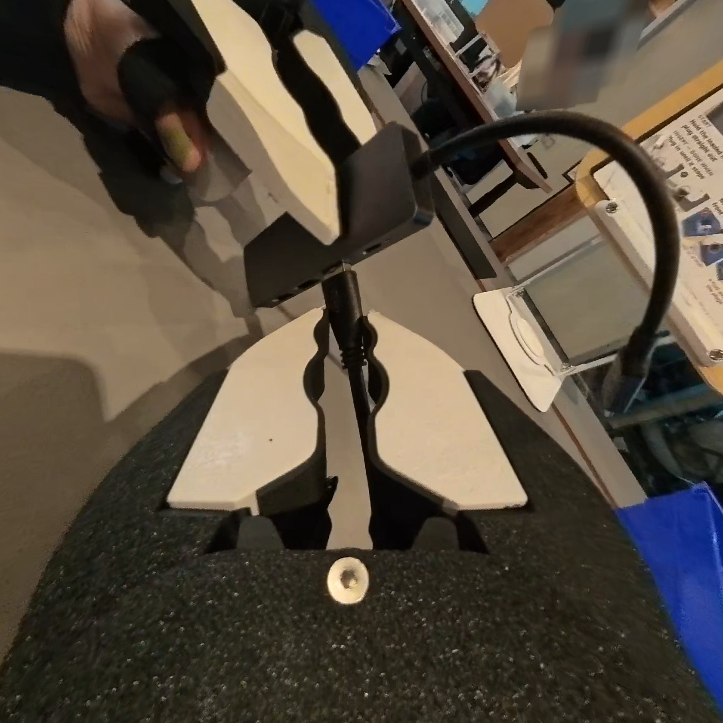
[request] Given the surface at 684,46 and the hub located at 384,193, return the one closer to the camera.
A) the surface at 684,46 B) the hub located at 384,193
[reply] B)
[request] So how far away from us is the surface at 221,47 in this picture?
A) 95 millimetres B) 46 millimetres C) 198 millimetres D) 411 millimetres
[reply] A)
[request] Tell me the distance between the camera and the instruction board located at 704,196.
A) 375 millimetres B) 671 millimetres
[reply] A)
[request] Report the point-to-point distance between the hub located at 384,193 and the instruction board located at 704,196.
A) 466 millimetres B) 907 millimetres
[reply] A)
